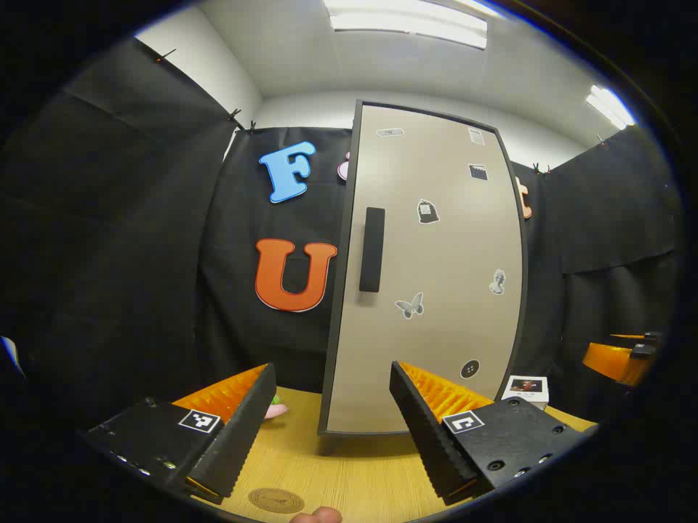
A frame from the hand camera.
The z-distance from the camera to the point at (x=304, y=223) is 33 in.
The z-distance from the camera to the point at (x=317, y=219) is 33 in.
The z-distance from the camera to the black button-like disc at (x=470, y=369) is 13 in.
